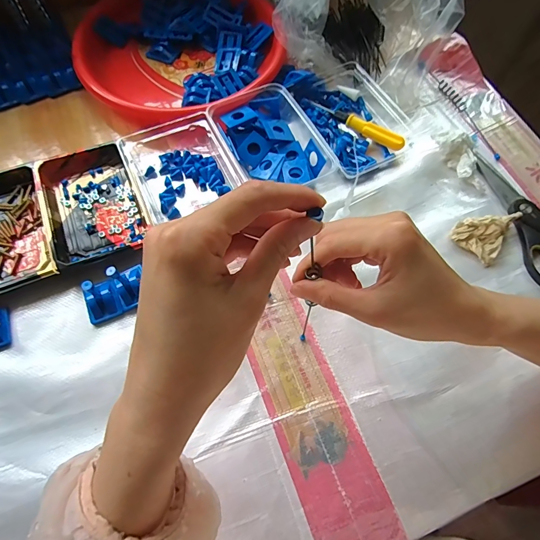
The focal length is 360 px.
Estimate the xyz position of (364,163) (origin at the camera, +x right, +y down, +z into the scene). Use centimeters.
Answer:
(12.3, -13.8, 47.0)

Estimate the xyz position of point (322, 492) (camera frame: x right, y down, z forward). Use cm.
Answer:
(4.6, 19.7, 31.9)

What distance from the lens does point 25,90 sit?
20.36 inches

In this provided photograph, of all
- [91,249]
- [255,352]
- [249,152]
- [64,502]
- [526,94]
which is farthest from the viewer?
[526,94]

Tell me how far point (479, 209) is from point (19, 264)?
0.55 meters

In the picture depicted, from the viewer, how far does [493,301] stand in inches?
10.03

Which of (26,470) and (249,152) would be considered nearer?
(26,470)

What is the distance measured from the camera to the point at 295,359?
371 mm

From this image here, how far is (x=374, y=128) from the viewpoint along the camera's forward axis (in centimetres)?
47.4

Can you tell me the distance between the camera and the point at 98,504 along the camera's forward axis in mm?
179

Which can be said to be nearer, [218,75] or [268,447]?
[268,447]

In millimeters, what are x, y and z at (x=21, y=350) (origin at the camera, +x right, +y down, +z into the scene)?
(-259, 84, 376)

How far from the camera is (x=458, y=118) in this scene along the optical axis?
0.52 meters

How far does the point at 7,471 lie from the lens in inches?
12.83

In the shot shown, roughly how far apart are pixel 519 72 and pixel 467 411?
1647 millimetres

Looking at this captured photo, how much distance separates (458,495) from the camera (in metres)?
0.32

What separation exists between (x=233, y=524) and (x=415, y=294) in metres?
0.25

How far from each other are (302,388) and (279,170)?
266 mm

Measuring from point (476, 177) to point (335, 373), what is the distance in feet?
1.02

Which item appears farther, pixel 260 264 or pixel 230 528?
pixel 230 528

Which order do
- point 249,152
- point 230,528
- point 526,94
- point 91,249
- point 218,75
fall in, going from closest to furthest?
point 230,528 < point 91,249 < point 249,152 < point 218,75 < point 526,94

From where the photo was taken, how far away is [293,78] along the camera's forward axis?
0.50m

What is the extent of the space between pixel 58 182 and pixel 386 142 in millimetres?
424
